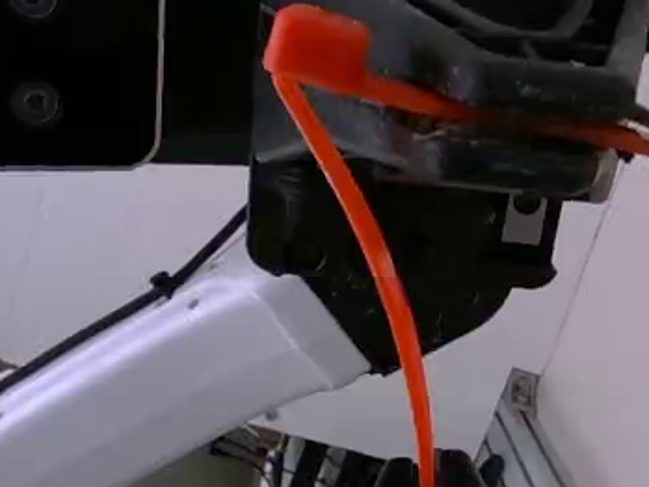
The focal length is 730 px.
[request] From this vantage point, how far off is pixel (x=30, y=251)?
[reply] 32 in
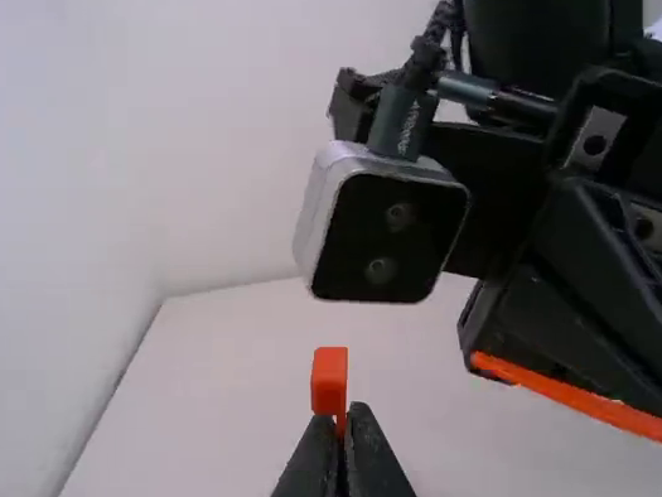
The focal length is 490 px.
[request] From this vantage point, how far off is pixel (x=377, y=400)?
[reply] 24 in
